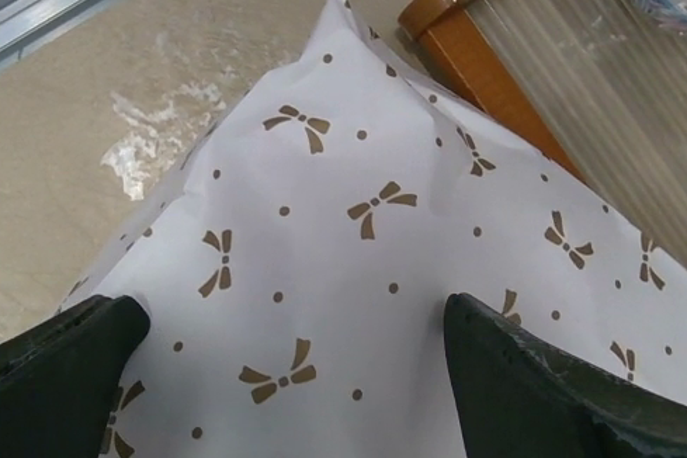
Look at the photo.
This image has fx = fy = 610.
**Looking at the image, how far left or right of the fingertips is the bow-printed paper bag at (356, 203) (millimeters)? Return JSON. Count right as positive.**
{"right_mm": 18}

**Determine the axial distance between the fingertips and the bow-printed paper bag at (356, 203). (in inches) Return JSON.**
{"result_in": 1.0}

